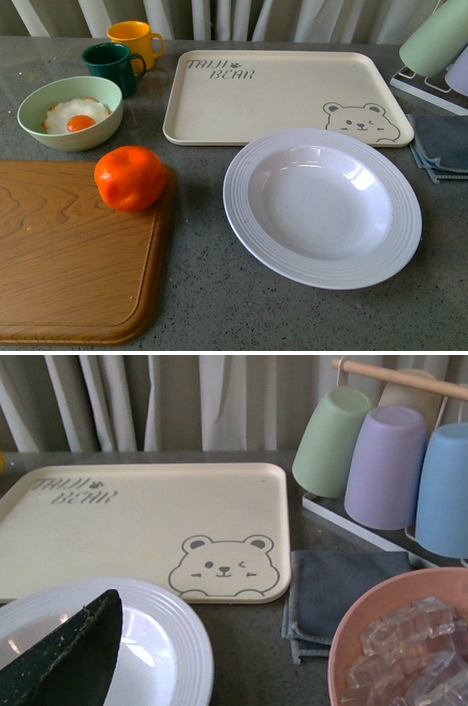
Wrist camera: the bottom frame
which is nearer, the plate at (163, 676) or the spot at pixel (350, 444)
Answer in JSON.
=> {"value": "plate at (163, 676)"}
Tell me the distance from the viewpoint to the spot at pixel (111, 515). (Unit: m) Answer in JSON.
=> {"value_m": 0.560}
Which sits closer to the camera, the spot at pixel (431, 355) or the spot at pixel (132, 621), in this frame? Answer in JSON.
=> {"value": "spot at pixel (132, 621)"}
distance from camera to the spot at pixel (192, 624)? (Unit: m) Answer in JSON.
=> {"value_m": 0.363}
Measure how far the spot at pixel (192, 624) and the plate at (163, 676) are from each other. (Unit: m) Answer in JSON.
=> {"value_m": 0.046}
